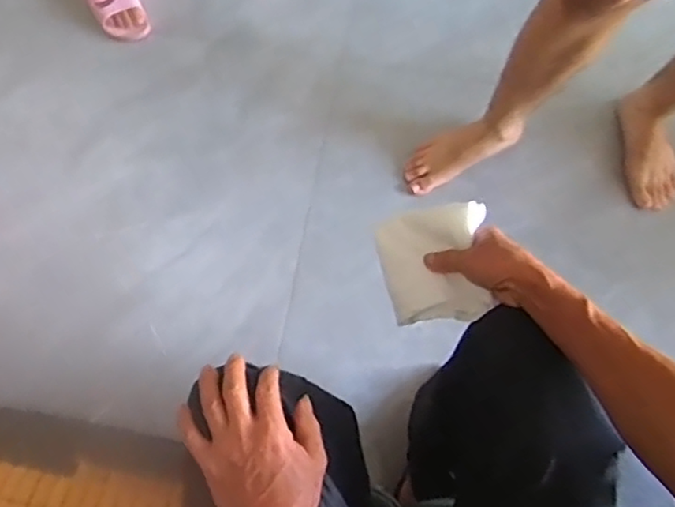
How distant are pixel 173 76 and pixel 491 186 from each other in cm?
69.9

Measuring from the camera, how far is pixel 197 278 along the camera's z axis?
43.06 inches

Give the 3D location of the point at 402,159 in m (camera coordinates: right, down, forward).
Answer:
(0.121, -0.176, 1.188)

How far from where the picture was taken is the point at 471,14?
4.411 feet

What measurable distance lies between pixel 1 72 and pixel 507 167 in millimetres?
1015

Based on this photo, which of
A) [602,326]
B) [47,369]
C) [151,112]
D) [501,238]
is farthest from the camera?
[151,112]

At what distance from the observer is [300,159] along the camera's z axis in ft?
3.876

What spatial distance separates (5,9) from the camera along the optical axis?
132.3cm

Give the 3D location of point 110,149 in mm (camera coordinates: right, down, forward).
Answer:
(-445, -203, 1223)

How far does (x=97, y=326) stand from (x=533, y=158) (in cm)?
80.5

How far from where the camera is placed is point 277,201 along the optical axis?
3.729 feet

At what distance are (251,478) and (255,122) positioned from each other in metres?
0.872

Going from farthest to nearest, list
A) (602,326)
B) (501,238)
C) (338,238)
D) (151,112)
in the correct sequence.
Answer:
(151,112)
(338,238)
(501,238)
(602,326)

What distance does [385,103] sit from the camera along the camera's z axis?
121.0 cm

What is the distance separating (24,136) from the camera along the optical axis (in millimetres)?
1203

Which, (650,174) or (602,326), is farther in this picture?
(650,174)

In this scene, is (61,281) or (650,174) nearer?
(61,281)

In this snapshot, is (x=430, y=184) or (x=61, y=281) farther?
(x=430, y=184)

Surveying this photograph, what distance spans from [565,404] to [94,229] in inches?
32.96

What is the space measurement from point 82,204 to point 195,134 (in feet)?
0.858

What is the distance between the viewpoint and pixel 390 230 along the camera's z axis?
719 mm

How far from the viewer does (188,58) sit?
1.347m

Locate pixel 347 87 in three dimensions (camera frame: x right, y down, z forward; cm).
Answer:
(1.9, -32.6, 124.4)
